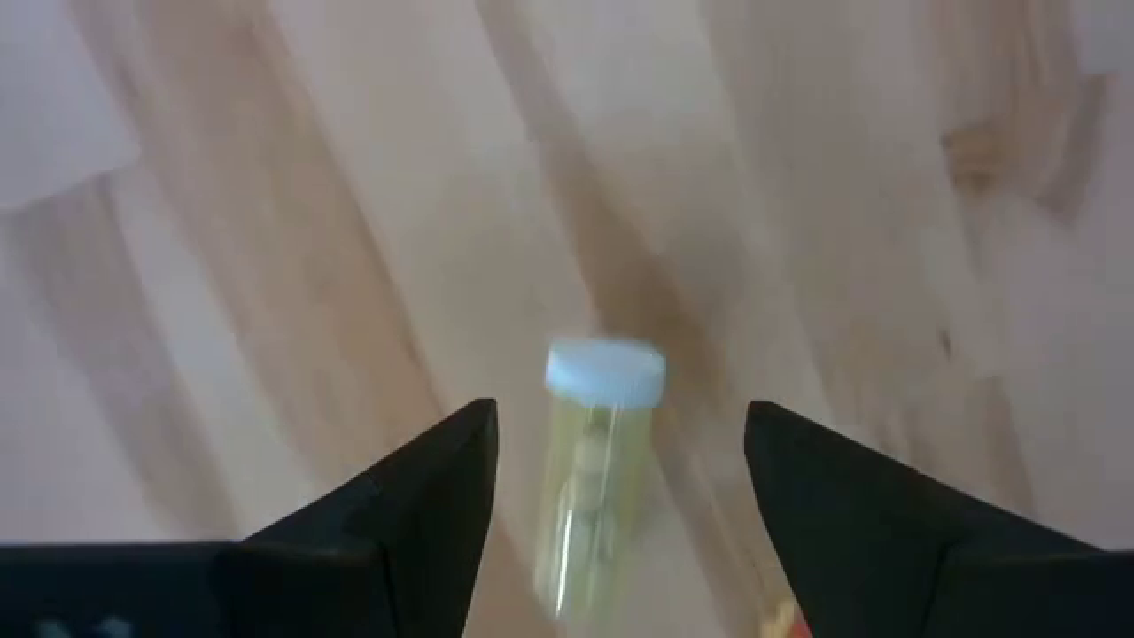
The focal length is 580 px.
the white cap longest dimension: 2.8 cm
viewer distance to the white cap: 13.3 cm
